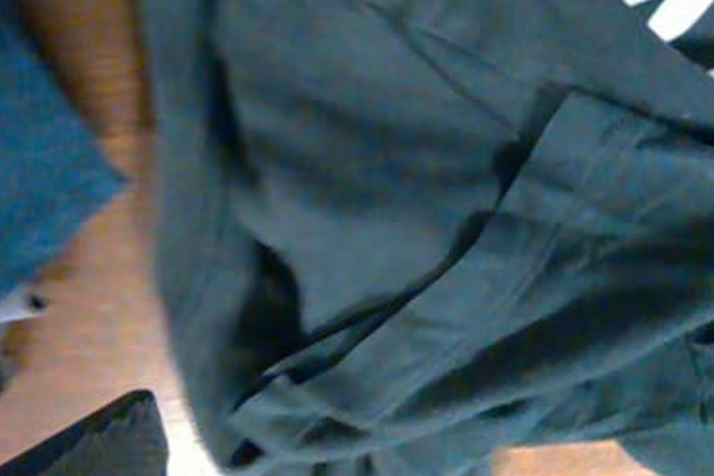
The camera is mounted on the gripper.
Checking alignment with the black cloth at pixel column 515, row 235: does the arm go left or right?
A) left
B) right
B

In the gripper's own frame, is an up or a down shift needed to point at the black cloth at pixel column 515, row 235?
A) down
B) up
A

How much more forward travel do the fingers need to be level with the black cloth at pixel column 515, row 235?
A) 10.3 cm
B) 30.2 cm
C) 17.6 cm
A

